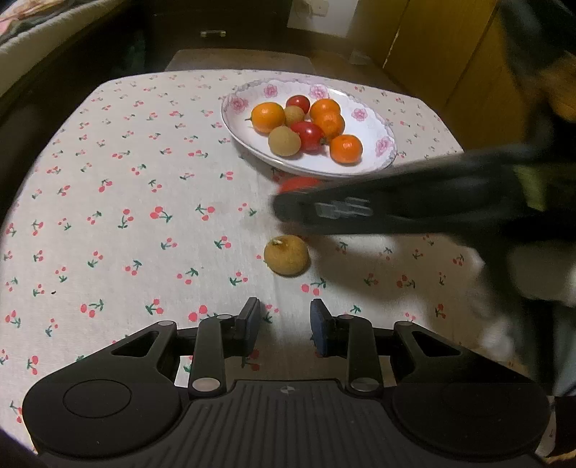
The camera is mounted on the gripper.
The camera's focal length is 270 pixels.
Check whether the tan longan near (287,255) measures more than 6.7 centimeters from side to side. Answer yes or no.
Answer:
No.
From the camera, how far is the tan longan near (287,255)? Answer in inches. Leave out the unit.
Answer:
7.1
